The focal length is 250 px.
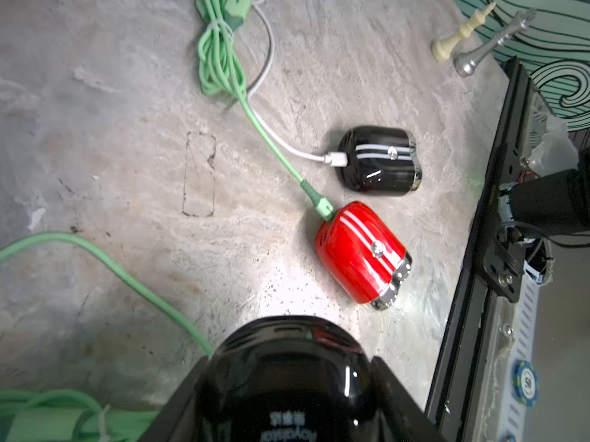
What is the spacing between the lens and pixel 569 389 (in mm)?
295

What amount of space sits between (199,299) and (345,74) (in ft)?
0.747

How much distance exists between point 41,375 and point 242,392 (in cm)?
10.9

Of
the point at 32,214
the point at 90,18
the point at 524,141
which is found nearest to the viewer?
the point at 32,214

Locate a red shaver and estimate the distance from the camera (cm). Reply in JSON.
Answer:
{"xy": [359, 252], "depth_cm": 16.7}

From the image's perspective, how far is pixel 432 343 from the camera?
0.718 feet

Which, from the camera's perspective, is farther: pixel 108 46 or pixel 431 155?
pixel 431 155

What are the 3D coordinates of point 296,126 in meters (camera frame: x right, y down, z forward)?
(0.001, -0.072, 0.203)

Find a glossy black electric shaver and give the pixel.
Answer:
(286, 367)

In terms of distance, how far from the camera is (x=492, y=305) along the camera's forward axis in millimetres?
263

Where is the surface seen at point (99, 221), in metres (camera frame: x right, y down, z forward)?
(-0.106, 0.000, 0.132)

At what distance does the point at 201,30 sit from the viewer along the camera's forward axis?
0.599 ft

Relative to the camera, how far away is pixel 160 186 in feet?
0.488

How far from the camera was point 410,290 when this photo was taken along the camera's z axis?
8.69 inches

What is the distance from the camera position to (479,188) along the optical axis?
11.97 inches

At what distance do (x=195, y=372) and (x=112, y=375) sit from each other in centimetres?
7.9

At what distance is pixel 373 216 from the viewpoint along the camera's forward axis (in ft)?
0.584

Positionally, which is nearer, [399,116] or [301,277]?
[301,277]

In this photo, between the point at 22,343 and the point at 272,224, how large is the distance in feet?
0.446
